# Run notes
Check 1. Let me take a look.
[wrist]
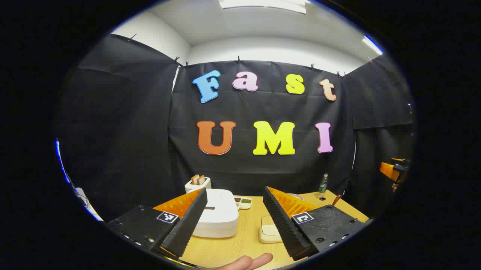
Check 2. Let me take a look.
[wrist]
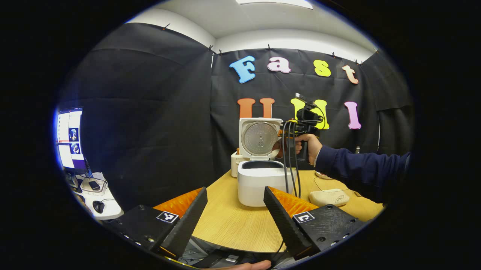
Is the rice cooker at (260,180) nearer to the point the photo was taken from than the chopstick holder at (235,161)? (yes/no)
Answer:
Yes.
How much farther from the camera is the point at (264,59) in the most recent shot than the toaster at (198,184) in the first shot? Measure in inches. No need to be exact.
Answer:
12
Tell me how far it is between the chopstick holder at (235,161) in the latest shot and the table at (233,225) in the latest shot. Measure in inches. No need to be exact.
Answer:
17
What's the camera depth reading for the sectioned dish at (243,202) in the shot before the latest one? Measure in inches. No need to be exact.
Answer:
27
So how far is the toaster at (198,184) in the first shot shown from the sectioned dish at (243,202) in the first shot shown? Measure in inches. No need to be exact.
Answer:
13
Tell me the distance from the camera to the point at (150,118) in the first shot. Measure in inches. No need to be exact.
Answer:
28
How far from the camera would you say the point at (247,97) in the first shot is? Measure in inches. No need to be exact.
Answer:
37
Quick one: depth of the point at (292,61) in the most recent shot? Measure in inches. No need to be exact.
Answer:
34
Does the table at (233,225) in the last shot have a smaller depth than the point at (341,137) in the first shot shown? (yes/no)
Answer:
Yes.
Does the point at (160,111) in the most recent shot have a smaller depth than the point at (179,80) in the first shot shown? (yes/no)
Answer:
Yes.
